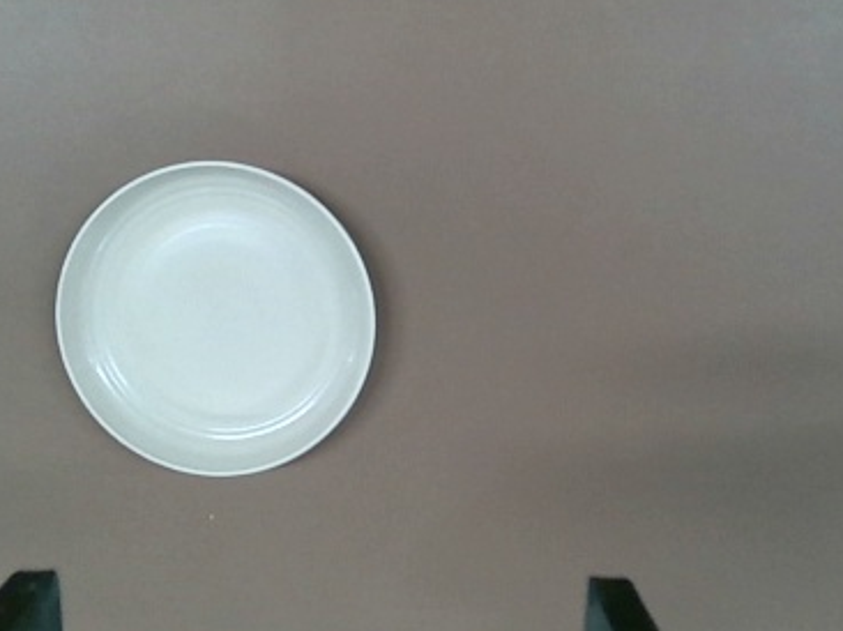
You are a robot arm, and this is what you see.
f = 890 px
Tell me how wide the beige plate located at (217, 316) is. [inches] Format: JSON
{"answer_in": 7.9}

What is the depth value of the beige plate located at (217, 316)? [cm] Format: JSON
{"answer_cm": 57.0}

